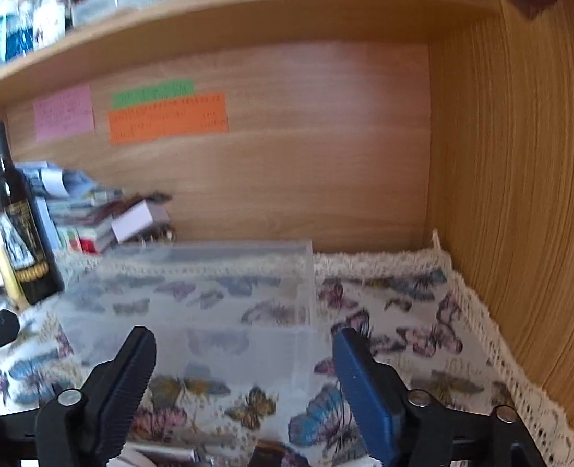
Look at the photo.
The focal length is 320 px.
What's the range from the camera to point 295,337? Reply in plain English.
The depth is 23.6 centimeters.

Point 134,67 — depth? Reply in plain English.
It's 42.3 centimeters away.

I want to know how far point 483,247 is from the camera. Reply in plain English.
Its depth is about 31.5 centimeters.

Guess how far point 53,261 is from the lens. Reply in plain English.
Around 40.0 centimeters.

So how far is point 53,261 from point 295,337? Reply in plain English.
40.2 centimeters or so.

